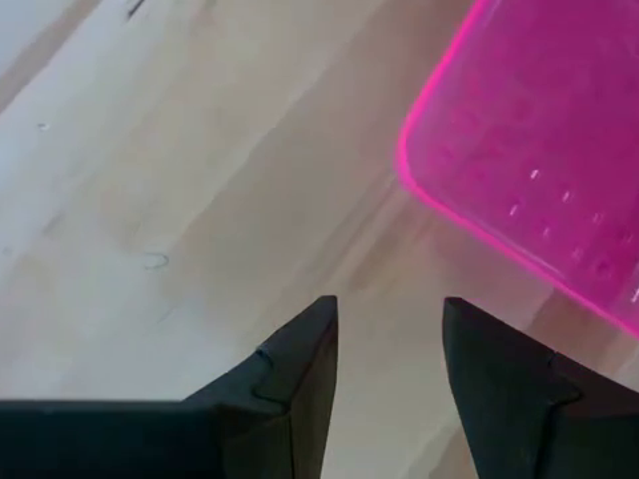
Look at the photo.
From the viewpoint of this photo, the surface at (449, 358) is 3.8 in away.
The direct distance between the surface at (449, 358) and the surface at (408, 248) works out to 3.5 in.
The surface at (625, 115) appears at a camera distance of 6.9 in.
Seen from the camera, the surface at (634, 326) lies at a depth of 6.7 in.
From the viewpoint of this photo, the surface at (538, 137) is 7.0 in away.
